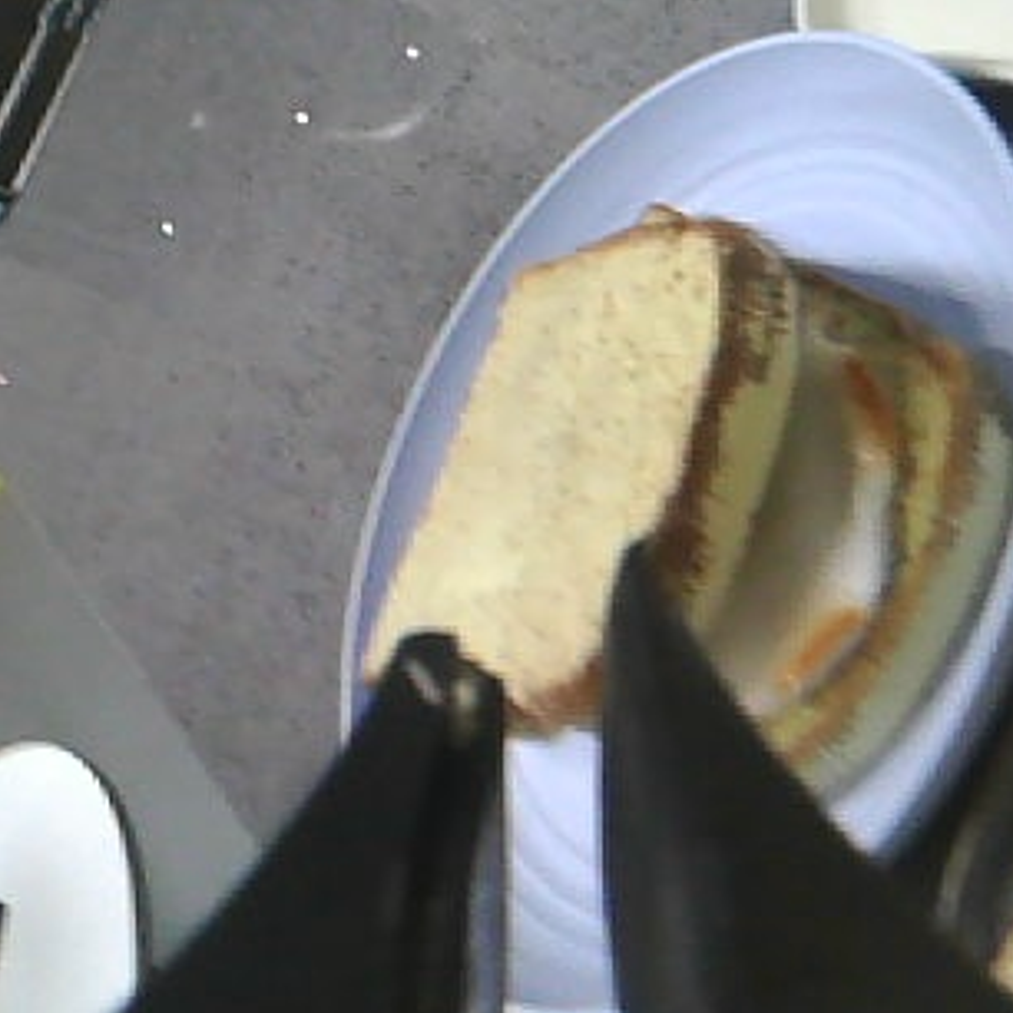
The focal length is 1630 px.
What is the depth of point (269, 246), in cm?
66.5
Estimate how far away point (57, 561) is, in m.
0.719
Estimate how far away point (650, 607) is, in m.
0.111
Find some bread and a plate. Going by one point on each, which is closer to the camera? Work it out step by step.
Bread: pixel (624, 418), depth ≈ 30.5 cm
Plate: pixel (835, 144), depth ≈ 37.5 cm
Compare the depths: 30.5 < 37.5
Closer: bread
